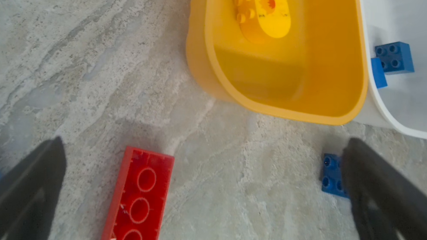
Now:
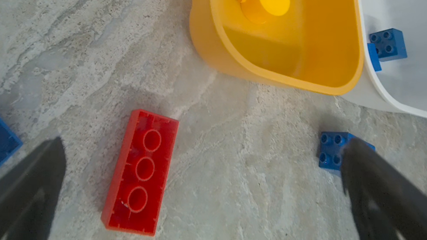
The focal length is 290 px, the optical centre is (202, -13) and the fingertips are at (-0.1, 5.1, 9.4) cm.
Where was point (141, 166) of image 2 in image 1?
[135, 208]
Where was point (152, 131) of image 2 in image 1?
[147, 169]
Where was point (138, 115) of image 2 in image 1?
[132, 154]
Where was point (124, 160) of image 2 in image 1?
[118, 201]
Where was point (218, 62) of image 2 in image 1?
[214, 89]
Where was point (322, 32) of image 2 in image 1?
[324, 51]
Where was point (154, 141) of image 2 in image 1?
[149, 180]
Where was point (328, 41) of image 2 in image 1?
[331, 61]
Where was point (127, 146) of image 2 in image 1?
[121, 186]
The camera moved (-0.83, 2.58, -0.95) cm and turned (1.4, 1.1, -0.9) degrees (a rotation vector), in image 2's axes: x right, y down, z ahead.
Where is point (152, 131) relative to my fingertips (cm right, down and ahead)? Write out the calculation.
Same point in image 1: (147, 169)
Lens distortion: small
Corrected for the turn = (147, 169) rotated by (-1.4, -1.1, 0.9) degrees = (137, 179)
Parallax in y = 179 - 131 = 48 px
Pixels from centre = 179 - (-13) = 192 px
Depth = (focal length * move down - pixels from centre * move ahead) / parallax = (290 * 2.58 - 192 * (-0.95)) / 48 = (748.2 - (-182.4)) / 48 = 930.6 / 48 = 19.4 cm
Right of the camera: about -3.4 cm
Down from the camera: about 9.0 cm
From the fingertips = (right, down, depth) - fingertips = (-3.4, 9.0, 19.4) - (-0.1, 5.1, 9.4) = (-3.3, 3.9, 10.0) cm
Between the fingers? no
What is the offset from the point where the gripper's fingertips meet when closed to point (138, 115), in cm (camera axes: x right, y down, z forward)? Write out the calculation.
Same point in image 1: (132, 154)
Lens distortion: small
Corrected for the turn = (132, 154) rotated by (-1.4, -1.1, 0.9) degrees = (122, 163)
Parallax in y = 163 - 115 = 48 px
Pixels from centre = 163 - (-13) = 176 px
Depth = (focal length * move down - pixels from centre * move ahead) / parallax = (290 * 2.58 - 176 * (-0.95)) / 48 = (748.2 - (-167.2)) / 48 = 915.4 / 48 = 19.1 cm
Right of the camera: about -4.2 cm
Down from the camera: about 7.9 cm
From the fingertips = (right, down, depth) - fingertips = (-4.2, 7.9, 19.1) - (-0.1, 5.1, 9.4) = (-4.1, 2.8, 9.7) cm
Between the fingers? no
